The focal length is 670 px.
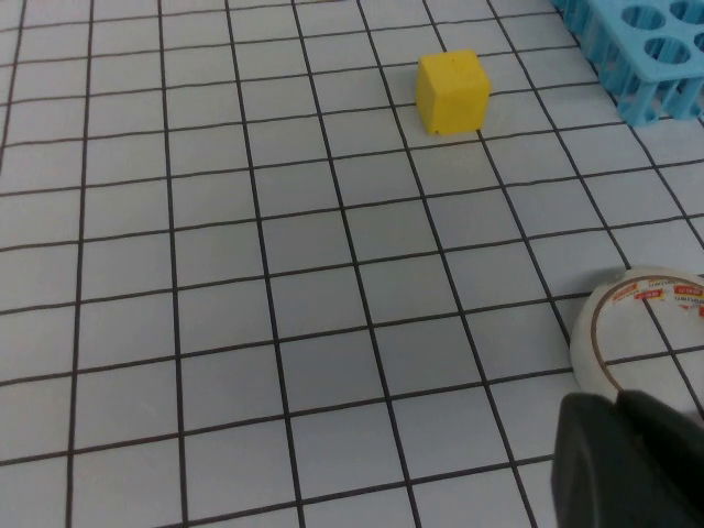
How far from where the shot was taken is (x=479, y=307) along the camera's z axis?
370mm

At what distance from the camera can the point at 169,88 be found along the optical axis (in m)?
0.472

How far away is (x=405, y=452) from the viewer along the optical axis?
0.319 m

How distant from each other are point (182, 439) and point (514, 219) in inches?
9.06

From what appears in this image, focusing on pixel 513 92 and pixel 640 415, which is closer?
pixel 640 415

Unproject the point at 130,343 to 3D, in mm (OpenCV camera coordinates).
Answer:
(-116, 37, 348)

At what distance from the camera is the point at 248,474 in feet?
1.016

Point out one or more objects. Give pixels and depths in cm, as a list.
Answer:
- tape roll (645, 331): 36.1 cm

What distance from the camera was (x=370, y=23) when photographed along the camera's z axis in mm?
529

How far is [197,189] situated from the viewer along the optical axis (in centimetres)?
41.5

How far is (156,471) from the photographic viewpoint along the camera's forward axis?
309 mm

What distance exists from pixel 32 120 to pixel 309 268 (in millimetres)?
221

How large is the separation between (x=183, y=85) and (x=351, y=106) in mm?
120

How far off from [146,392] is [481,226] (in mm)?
213

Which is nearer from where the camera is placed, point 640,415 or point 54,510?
point 640,415

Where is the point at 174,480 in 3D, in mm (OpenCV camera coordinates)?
(-82, 94, 307)

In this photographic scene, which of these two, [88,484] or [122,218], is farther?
[122,218]

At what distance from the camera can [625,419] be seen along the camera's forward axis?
0.330ft
